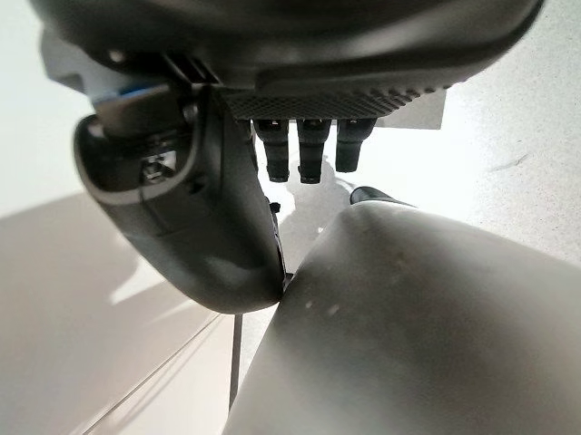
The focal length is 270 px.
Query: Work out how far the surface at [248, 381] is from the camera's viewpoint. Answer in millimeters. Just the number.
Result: 72
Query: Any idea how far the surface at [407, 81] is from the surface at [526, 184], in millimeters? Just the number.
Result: 702
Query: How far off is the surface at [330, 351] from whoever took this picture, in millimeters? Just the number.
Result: 65
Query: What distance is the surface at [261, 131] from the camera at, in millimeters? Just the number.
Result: 132
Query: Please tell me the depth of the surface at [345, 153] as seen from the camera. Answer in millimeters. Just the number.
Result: 159
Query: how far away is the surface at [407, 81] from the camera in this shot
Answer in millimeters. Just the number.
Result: 61
